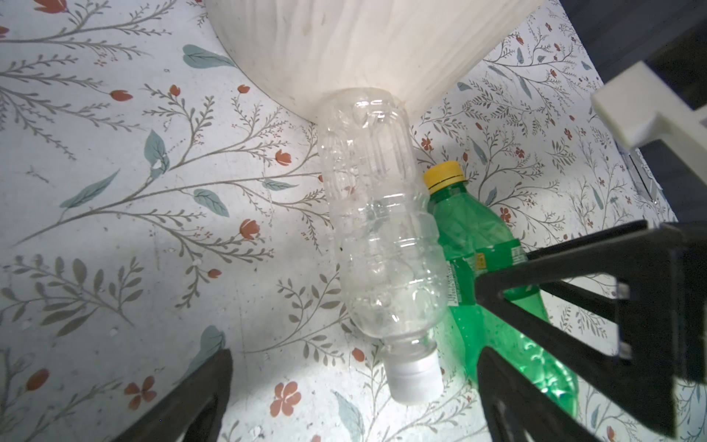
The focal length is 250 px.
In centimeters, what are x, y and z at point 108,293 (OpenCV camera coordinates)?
(-12.1, 3.3, 12.2)

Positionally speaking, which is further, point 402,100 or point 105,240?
point 402,100

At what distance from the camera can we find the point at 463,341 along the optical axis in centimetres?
19.3

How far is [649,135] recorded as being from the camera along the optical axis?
0.12 m

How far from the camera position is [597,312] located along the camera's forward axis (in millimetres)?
170

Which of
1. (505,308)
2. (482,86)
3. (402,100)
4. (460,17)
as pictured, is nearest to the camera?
(460,17)

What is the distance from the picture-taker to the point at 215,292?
13.9 cm

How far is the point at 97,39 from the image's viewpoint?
15.0 cm

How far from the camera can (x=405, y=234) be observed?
129 millimetres

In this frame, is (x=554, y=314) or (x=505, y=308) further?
(x=554, y=314)

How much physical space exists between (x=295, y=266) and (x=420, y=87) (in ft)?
0.44

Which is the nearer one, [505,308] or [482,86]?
[505,308]

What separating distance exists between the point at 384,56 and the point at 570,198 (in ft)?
1.02

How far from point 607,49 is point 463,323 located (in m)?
0.64

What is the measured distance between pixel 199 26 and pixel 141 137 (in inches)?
3.61

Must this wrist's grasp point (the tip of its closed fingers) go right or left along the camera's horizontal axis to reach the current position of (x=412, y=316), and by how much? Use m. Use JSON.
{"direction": "right", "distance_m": 0.030}

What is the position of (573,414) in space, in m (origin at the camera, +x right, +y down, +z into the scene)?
(0.130, 0.107, 0.146)

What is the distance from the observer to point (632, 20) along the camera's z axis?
44.6cm

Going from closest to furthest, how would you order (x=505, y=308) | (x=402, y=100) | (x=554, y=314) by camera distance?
1. (x=505, y=308)
2. (x=402, y=100)
3. (x=554, y=314)

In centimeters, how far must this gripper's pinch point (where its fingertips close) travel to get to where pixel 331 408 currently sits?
7.5

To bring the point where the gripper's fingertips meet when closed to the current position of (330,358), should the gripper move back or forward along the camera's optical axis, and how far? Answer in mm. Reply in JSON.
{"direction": "forward", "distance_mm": 59}

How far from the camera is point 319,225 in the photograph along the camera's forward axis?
17.3 cm

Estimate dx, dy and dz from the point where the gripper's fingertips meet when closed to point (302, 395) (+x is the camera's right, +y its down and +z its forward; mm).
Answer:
(-29, 43, 48)

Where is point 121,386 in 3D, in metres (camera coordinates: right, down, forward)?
(-0.108, 0.072, 0.115)

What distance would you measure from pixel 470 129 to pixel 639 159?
1.268 ft

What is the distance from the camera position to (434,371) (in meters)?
0.13

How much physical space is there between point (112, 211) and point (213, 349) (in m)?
0.09
